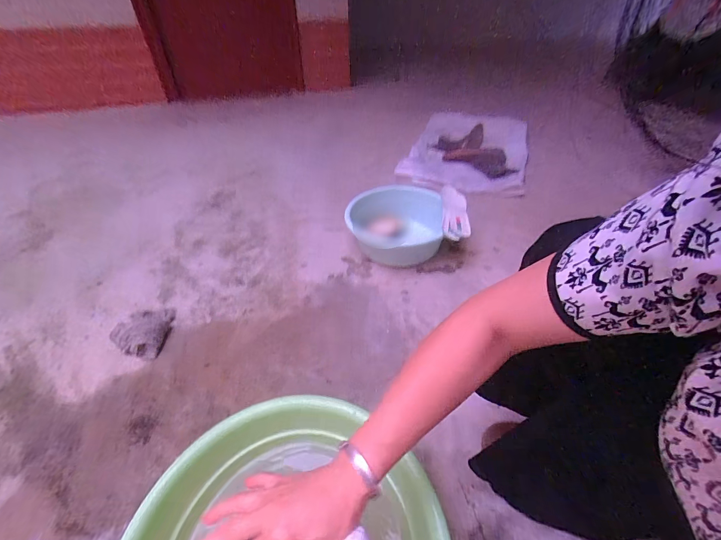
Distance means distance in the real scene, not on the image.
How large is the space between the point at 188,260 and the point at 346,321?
55.5 cm

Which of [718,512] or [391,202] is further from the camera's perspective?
[391,202]

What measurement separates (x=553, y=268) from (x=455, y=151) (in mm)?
1393

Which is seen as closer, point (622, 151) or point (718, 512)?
point (718, 512)

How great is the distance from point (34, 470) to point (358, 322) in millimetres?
641

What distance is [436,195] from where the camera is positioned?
3.426ft

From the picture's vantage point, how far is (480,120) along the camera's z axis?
1.759 m

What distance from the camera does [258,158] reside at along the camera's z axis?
1.509m

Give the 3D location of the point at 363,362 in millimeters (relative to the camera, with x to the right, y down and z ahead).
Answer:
(7, 199, 686)

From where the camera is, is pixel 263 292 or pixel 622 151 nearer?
pixel 263 292

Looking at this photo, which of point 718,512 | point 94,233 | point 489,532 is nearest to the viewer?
point 718,512

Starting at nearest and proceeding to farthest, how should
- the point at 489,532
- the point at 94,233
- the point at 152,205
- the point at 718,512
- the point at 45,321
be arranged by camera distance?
the point at 718,512 → the point at 489,532 → the point at 45,321 → the point at 94,233 → the point at 152,205

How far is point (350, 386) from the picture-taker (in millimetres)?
645

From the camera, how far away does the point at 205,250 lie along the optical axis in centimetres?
101.1

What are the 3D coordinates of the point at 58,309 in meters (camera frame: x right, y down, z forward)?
(-0.793, 0.105, 0.835)

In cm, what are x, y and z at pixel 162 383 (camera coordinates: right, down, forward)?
(-41.4, 23.7, 66.6)

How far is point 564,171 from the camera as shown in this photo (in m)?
1.312

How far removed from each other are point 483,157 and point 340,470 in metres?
1.469

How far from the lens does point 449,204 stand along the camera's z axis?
0.900m

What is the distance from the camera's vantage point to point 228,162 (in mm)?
1539

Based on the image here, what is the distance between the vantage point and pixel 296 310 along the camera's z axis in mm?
808

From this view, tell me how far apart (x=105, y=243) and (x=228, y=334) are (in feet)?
2.095

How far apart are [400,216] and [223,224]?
2.029 feet
